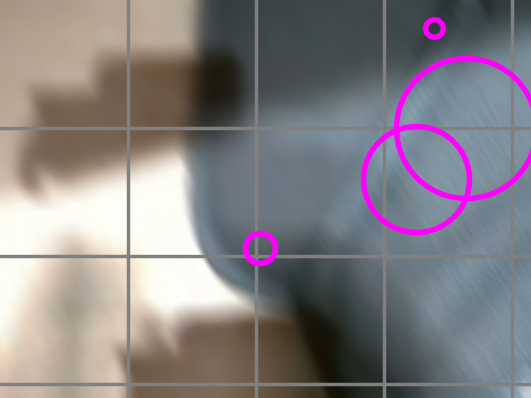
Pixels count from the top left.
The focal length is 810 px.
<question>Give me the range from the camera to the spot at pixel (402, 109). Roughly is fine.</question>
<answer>9 in.</answer>
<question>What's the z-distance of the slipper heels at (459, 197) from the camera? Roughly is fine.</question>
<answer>9 in.</answer>
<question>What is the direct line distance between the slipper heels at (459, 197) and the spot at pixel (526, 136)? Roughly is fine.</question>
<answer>1 in.</answer>
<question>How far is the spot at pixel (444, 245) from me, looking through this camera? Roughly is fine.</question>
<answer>9 in.</answer>
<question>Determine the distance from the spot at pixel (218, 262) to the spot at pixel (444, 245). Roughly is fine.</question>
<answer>3 in.</answer>
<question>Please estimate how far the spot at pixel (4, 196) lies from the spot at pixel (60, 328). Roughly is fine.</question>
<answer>2 in.</answer>
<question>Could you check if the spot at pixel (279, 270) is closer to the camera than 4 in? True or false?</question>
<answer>False.</answer>
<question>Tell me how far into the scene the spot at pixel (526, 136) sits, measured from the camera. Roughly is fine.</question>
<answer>9 in.</answer>
